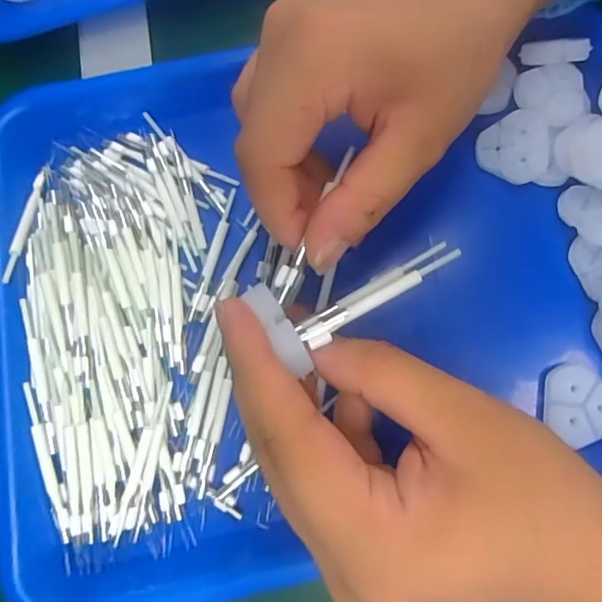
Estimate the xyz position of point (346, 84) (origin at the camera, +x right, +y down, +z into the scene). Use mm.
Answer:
(15, -72, 166)

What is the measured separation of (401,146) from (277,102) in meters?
0.047

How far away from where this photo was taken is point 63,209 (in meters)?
0.267

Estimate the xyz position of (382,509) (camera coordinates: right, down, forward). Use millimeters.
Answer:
(24, 57, 153)

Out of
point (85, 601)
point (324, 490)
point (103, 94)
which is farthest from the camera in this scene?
point (103, 94)

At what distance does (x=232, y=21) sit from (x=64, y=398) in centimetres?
23.7

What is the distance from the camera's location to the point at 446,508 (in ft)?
0.512

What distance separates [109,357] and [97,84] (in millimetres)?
139

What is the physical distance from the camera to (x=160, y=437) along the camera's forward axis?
0.821 feet

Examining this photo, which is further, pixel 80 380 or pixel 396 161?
pixel 80 380

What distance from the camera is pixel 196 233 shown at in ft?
0.910

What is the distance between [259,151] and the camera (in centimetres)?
17.3

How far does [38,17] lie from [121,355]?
18.7 centimetres

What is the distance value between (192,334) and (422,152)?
144 millimetres

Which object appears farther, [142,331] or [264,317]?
[142,331]

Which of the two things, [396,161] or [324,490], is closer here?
[324,490]

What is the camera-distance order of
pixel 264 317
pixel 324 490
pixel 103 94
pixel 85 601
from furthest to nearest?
pixel 103 94 > pixel 85 601 > pixel 264 317 > pixel 324 490

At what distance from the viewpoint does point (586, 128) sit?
9.59 inches

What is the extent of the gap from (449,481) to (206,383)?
13.3 cm

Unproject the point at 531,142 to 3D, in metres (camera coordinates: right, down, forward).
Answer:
(0.120, -0.083, 0.252)

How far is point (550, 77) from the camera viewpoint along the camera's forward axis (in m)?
0.254

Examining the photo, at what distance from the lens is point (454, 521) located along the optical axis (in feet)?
0.510

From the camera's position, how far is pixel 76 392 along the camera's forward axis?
25.3cm
